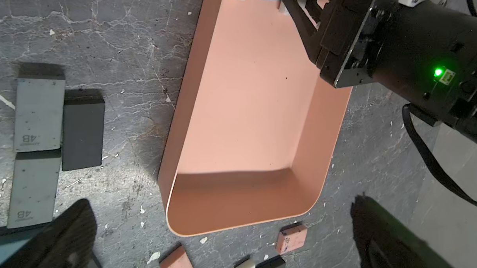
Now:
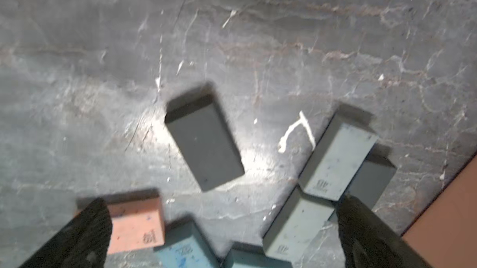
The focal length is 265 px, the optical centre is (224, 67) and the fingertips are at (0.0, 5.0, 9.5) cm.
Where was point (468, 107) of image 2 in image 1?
[154, 39]
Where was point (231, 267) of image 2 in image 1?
out of view
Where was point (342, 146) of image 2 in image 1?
[30, 99]
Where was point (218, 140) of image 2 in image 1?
out of view
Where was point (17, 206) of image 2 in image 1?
out of view
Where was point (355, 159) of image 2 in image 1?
[53, 106]
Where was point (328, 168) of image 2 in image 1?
[26, 122]
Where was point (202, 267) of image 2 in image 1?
out of view
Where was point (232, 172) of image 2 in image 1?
out of view
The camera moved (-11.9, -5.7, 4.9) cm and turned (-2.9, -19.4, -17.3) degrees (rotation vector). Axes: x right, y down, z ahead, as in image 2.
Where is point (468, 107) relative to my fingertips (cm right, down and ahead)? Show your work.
Match in image 1: (154, 39)
Lens distortion: small
Without the rotation = (154, 39) rotated by (2.9, 19.4, 17.3) degrees = (257, 20)
Parallax in x = 257 - 468 = -211 px
Pixels from centre = 257 - 224 = 33 px
Depth = (focal length * move right - pixels from centre * move ahead) / parallax = (265 * (-11.9) - 33 * 4.9) / (-211) = (-3153.5 - 161.7) / (-211) = -3315.2 / (-211) = 15.7 cm
Right of the camera = (x - centre x) * depth / focal length = (468 - 224) * 15.7 / 265 = 14.5 cm
Down from the camera = (y - centre y) * depth / focal length = (107 - 67) * 15.7 / 265 = 2.4 cm
From the fingertips = (right, down, depth) - fingertips = (14.5, 2.4, 15.7) - (0.0, 5.0, 9.5) = (14.5, -2.6, 6.2) cm
Would closing now pinch that exact spot? no
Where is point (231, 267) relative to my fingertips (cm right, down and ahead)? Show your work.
Match in image 1: out of view, so can't triangulate
Depth ≈ 16.0 cm
Right of the camera ≈ 0.4 cm
Down from the camera ≈ 11.4 cm
From the fingertips = (right, down, depth) - fingertips = (0.4, 11.4, 16.0) - (0.0, 5.0, 9.5) = (0.4, 6.4, 6.5) cm
Would closing now pinch that exact spot? no
